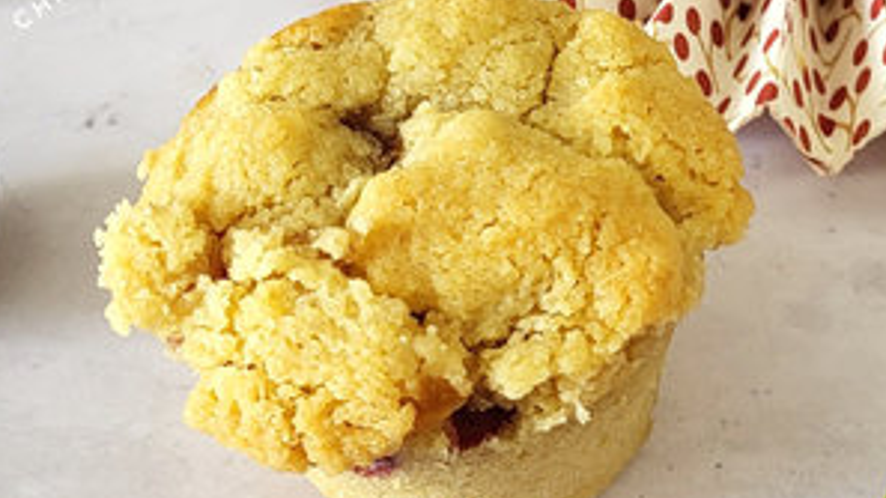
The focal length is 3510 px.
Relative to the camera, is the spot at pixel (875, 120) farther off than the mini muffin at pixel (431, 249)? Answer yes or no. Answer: Yes.
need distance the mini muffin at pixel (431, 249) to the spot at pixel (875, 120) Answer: 6.8 cm.
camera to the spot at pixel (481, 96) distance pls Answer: 31.4 cm.
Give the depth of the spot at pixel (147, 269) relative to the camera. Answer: 30.1 cm.
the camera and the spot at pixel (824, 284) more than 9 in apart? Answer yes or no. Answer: Yes.
